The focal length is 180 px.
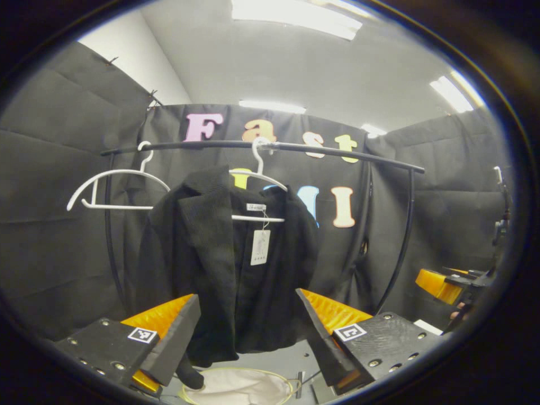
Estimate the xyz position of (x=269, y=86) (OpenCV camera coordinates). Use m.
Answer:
(0.077, -2.036, 2.239)

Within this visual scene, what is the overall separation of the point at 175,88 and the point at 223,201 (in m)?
2.716

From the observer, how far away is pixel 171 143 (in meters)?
0.369

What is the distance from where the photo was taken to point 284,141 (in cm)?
112.5

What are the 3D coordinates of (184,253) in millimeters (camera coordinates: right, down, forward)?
(-124, 86, 232)

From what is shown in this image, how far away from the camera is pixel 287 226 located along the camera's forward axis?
423mm

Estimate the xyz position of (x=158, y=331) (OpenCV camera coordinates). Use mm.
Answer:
(-62, 89, 64)

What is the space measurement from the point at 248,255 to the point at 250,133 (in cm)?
99.9

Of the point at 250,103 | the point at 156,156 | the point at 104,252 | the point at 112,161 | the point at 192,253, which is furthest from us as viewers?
the point at 250,103

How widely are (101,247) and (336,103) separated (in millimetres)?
3502

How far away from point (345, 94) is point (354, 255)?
8.815ft

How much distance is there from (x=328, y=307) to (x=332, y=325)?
0.027 m

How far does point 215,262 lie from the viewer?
232 mm

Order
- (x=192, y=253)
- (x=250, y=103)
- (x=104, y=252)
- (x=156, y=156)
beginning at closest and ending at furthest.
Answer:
1. (x=192, y=253)
2. (x=104, y=252)
3. (x=156, y=156)
4. (x=250, y=103)

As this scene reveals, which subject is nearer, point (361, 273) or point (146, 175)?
point (146, 175)

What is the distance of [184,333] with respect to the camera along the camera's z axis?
83mm

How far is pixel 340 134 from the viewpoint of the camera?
1.069 metres

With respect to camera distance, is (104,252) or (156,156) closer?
(104,252)

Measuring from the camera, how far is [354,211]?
1026 millimetres

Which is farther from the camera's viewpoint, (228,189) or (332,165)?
(332,165)

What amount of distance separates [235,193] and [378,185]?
92.8 centimetres

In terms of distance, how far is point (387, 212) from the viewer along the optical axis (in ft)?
2.896

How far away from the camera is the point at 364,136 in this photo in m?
1.031
